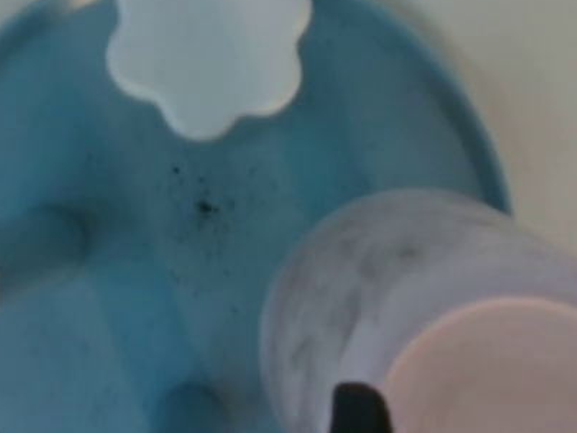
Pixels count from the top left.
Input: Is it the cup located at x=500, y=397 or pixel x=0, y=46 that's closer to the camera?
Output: The cup located at x=500, y=397.
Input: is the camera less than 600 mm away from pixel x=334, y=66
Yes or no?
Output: Yes.
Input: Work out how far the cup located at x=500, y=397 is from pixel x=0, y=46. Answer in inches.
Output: Approx. 7.6 in.
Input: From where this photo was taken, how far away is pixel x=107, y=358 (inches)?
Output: Approx. 10.6 in.
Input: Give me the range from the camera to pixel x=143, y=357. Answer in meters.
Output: Approx. 0.270 m.
